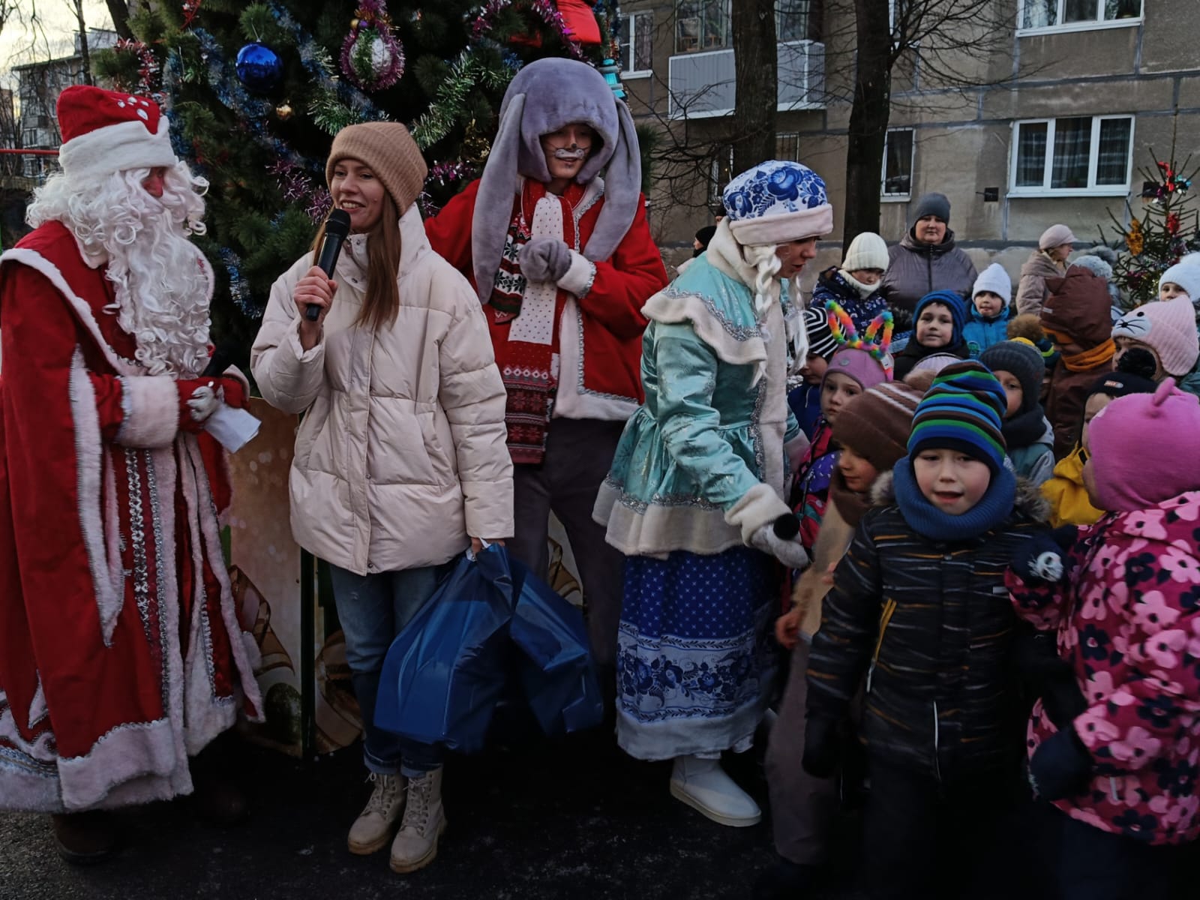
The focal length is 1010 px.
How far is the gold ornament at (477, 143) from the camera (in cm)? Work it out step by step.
Opposite edges: (475, 118), (465, 162)
Physical size: about 18.1 cm
Size in pixels = sqrt((475 - 465)^2 + (162 - 118)^2) = 45 px
Distance = focal length * physical size / size in pixels = 1010 * 18.1 / 45 = 406.2 cm
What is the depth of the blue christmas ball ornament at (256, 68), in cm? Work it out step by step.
Opposite edges: (259, 43), (259, 94)
Physical size: about 18.6 cm
Size in pixels = 94 - 43 = 51 px
Distance = focal length * physical size / size in pixels = 1010 * 18.6 / 51 = 368.4 cm
